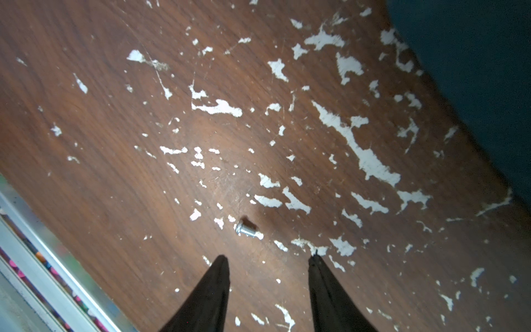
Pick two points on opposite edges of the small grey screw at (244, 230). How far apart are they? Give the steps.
Physical size ≈ 1.4 cm
Opposite edges: (236, 225), (254, 237)
Size in the image = √((254 − 236)² + (237 − 225)²) = 22 px
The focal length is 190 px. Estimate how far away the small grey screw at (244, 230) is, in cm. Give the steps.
Depth = focal length × physical size / size in the image = 190 × 1.4 / 22 = 12.1 cm
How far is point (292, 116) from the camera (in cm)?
11.7
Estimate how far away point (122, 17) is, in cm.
12.3
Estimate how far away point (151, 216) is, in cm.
14.0
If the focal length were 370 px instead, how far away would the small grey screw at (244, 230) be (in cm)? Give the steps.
Depth = focal length × physical size / size in the image = 370 × 1.4 / 22 = 23.5 cm
